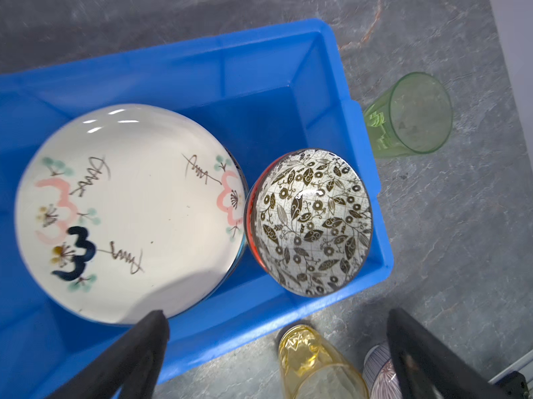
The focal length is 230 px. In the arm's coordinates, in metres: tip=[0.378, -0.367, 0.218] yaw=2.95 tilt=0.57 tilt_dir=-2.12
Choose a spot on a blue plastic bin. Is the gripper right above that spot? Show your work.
Blue plastic bin: at (191, 79)
Where the gripper would land: (239, 255)
Gap right in the picture ≈ -0.049 m
Gap up in the picture ≈ 0.166 m
Picture right, in the arm's axes = (cos(yaw), sin(yaw)) = (cos(2.95), sin(2.95)) = (-0.982, 0.190)
Picture up, in the arm's axes = (-sin(yaw), cos(yaw)) = (-0.190, -0.982)
Move = gap right × picture right + gap up × picture up = -0.049 × (-0.982, 0.190) + 0.166 × (-0.190, -0.982) = (0.017, -0.172) m
New position = tip + move = (0.378, -0.367) + (0.017, -0.172) = (0.395, -0.539) m
Length of the move = √(0.017² + (-0.172)²) = 0.173 m
Lined up (within 0.02 m)? 0.173 ≥ 0.02, so no
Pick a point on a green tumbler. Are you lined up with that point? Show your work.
Green tumbler: at (412, 114)
Where the gripper would land: (239, 255)
Gap right in the picture ≈ 0.179 m
Gap up in the picture ≈ 0.141 m
Picture right, in the arm's axes = (cos(yaw), sin(yaw)) = (cos(2.95), sin(2.95)) = (-0.982, 0.190)
Picture up, in the arm's axes = (-sin(yaw), cos(yaw)) = (-0.190, -0.982)
Move = gap right × picture right + gap up × picture up = 0.179 × (-0.982, 0.190) + 0.141 × (-0.190, -0.982) = (-0.203, -0.104) m
New position = tip + move = (0.378, -0.367) + (-0.203, -0.104) = (0.175, -0.471) m
Length of the move = √((-0.203)² + (-0.104)²) = 0.228 m
Lined up (within 0.02 m)? 0.228 ≥ 0.02, so no
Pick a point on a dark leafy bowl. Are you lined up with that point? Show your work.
Dark leafy bowl: at (311, 221)
Where the gripper would land: (239, 255)
Gap right in the picture ≈ 0.076 m
Gap up in the picture ≈ 0.034 m
Picture right, in the arm's axes = (cos(yaw), sin(yaw)) = (cos(2.95), sin(2.95)) = (-0.982, 0.190)
Picture up, in the arm's axes = (-sin(yaw), cos(yaw)) = (-0.190, -0.982)
Move = gap right × picture right + gap up × picture up = 0.076 × (-0.982, 0.190) + 0.034 × (-0.190, -0.982) = (-0.081, -0.019) m
New position = tip + move = (0.378, -0.367) + (-0.081, -0.019) = (0.297, -0.386) m
Length of the move = √((-0.081)² + (-0.019)²) = 0.083 m
Lined up (within 0.02 m)? 0.083 ≥ 0.02, so no
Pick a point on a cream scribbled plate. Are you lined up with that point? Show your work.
Cream scribbled plate: at (128, 214)
Where the gripper would land: (239, 255)
Gap right in the picture ≈ -0.112 m
Gap up in the picture ≈ 0.043 m
Picture right, in the arm's axes = (cos(yaw), sin(yaw)) = (cos(2.95), sin(2.95)) = (-0.982, 0.190)
Picture up, in the arm's axes = (-sin(yaw), cos(yaw)) = (-0.190, -0.982)
Move = gap right × picture right + gap up × picture up = -0.112 × (-0.982, 0.190) + 0.043 × (-0.190, -0.982) = (0.102, -0.064) m
New position = tip + move = (0.378, -0.367) + (0.102, -0.064) = (0.480, -0.431) m
Length of the move = √(0.102² + (-0.064)²) = 0.120 m
Lined up (within 0.02 m)? 0.120 ≥ 0.02, so no
